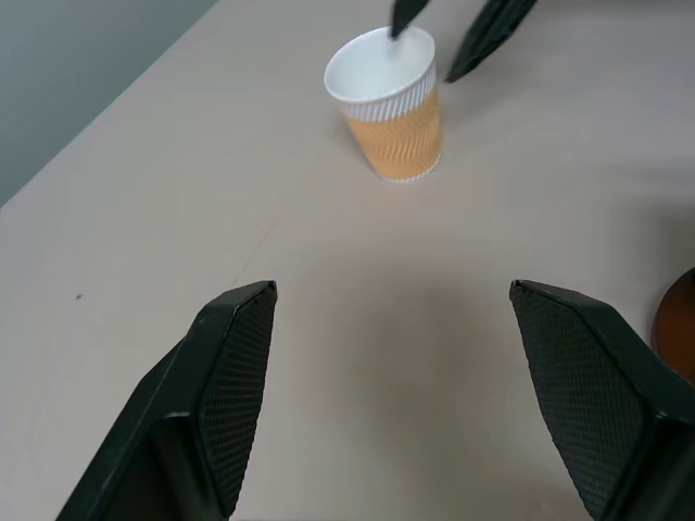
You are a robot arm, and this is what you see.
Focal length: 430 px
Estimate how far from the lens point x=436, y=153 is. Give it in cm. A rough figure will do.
I'd estimate 31 cm.

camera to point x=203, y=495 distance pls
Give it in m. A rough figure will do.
0.06 m.

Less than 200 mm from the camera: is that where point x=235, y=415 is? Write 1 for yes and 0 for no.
1

